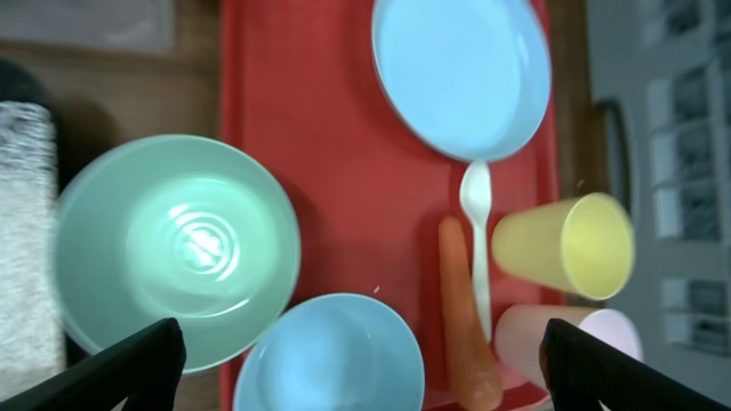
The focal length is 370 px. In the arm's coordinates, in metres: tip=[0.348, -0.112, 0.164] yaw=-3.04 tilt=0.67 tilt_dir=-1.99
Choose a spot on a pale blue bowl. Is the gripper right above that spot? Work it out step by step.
Pale blue bowl: pixel (334, 361)
Spot straight below the gripper: (280, 286)
Offset right in the picture ≈ 0.045 m
Offset up in the picture ≈ -0.058 m
Picture right, in the arm's axes = (cos(yaw), sin(yaw)) = (cos(-3.04), sin(-3.04)) = (-0.995, -0.101)
Picture up, in the arm's axes = (-sin(yaw), cos(yaw)) = (0.101, -0.995)
Move = offset right × picture right + offset up × picture up = 0.045 × (-0.995, -0.101) + (-0.058) × (0.101, -0.995) = (-0.051, 0.053) m
Goal = tip + move = (0.348, -0.112) + (-0.051, 0.053) = (0.297, -0.059) m
Length of the move = √((-0.051)² + 0.053²) = 0.074 m
Lined up (within 0.02 m)? 0.074 ≥ 0.02, so no
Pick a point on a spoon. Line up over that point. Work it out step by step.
Spoon: pixel (475, 190)
Spot straight below the gripper: (280, 286)
Offset right in the picture ≈ 0.167 m
Offset up in the picture ≈ 0.074 m
Picture right, in the arm's axes = (cos(yaw), sin(yaw)) = (cos(-3.04), sin(-3.04)) = (-0.995, -0.101)
Picture up, in the arm's axes = (-sin(yaw), cos(yaw)) = (0.101, -0.995)
Move = offset right × picture right + offset up × picture up = 0.167 × (-0.995, -0.101) + 0.074 × (0.101, -0.995) = (-0.159, -0.090) m
Goal = tip + move = (0.348, -0.112) + (-0.159, -0.090) = (0.189, -0.202) m
Length of the move = √((-0.159)² + (-0.090)²) = 0.183 m
Lined up to begin with (within 0.02 m)? 0.183 ≥ 0.02, so no
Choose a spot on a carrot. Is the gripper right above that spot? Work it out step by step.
Carrot: pixel (473, 370)
Spot straight below the gripper: (280, 286)
Offset right in the picture ≈ 0.145 m
Offset up in the picture ≈ -0.066 m
Picture right, in the arm's axes = (cos(yaw), sin(yaw)) = (cos(-3.04), sin(-3.04)) = (-0.995, -0.101)
Picture up, in the arm's axes = (-sin(yaw), cos(yaw)) = (0.101, -0.995)
Move = offset right × picture right + offset up × picture up = 0.145 × (-0.995, -0.101) + (-0.066) × (0.101, -0.995) = (-0.151, 0.051) m
Goal = tip + move = (0.348, -0.112) + (-0.151, 0.051) = (0.197, -0.061) m
Length of the move = √((-0.151)² + 0.051²) = 0.159 m
Lined up (within 0.02 m)? 0.159 ≥ 0.02, so no
